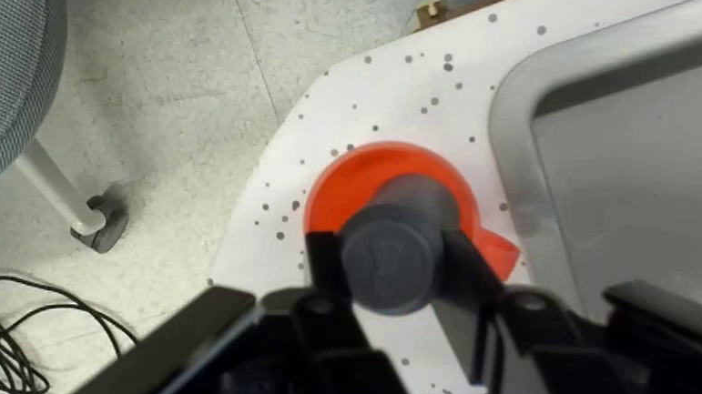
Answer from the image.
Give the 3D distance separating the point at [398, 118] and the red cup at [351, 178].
Straight line: 4.6 centimeters.

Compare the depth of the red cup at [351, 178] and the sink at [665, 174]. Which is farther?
Farther: the sink

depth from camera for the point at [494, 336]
Roughly 12.8 centimeters.

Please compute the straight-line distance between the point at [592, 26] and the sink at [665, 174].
Close to 10.5 centimeters.

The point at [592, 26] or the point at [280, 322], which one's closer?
It's the point at [280, 322].

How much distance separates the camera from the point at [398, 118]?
I'd estimate 26.3 centimeters.

